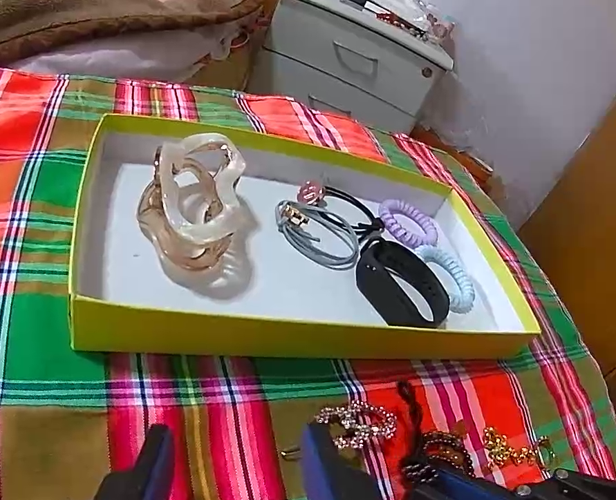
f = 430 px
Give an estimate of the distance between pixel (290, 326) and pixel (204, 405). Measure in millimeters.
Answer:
47 millimeters
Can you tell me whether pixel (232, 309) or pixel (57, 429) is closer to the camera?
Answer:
pixel (57, 429)
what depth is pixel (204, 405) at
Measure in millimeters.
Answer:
157 millimeters
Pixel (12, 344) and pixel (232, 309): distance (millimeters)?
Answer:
103 millimeters
